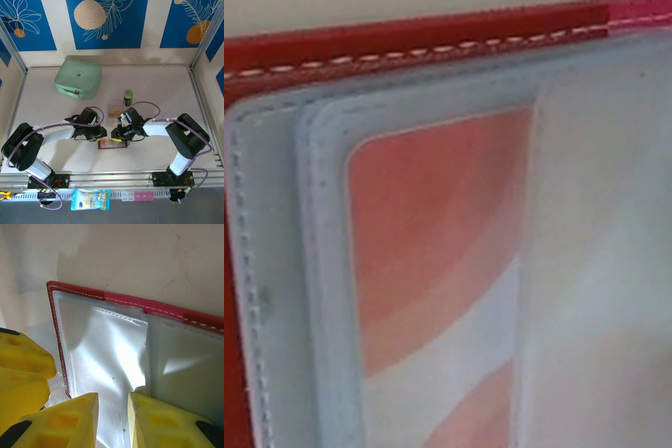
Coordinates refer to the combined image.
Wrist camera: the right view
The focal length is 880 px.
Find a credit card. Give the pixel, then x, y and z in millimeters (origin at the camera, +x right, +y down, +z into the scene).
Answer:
[415,271], at (-3, 5, 100)

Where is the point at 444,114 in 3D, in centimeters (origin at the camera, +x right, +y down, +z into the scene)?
(0.0, -1.2, 9.4)

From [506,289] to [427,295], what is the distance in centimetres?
1.1

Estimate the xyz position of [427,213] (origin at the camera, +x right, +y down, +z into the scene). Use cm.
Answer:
(-0.2, -0.1, 9.8)

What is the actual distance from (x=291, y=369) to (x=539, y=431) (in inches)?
1.52

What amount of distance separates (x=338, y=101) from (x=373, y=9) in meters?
0.011

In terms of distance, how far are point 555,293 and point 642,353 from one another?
0.021 m

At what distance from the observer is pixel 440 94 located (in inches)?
3.65

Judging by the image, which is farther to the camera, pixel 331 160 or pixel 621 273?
pixel 621 273

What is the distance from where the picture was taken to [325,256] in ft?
0.308

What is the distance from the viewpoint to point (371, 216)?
0.310ft

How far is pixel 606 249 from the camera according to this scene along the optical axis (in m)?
0.113

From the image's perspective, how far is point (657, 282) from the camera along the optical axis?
121mm

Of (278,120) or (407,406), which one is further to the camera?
(407,406)

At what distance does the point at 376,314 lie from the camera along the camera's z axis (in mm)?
100

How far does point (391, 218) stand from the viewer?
9.6cm

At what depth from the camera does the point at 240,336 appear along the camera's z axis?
0.094 meters
